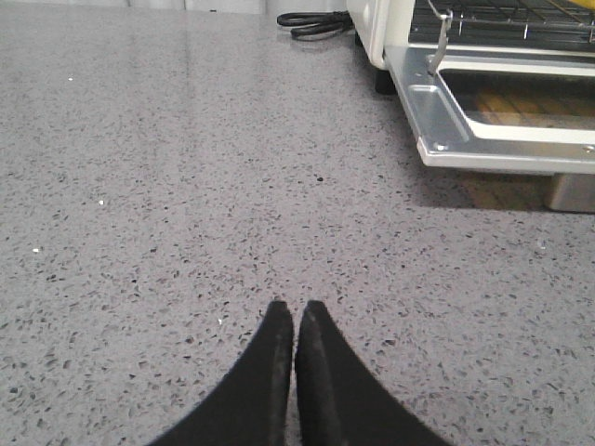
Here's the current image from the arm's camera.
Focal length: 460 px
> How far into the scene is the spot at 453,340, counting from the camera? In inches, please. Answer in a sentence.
The distance from the camera to the spot at 453,340 is 6.7 in.
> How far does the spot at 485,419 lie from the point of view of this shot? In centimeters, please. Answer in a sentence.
The z-distance from the camera to the spot at 485,419 is 14.6 cm.
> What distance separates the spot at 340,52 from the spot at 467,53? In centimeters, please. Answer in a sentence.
The actual distance between the spot at 340,52 and the spot at 467,53 is close to 16.3 cm.
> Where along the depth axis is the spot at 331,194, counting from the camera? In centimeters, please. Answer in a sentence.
The spot at 331,194 has a depth from the camera of 24.9 cm.
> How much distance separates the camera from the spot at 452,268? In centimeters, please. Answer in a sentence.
The depth of the spot at 452,268 is 20.3 cm.
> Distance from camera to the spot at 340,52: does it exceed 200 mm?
yes
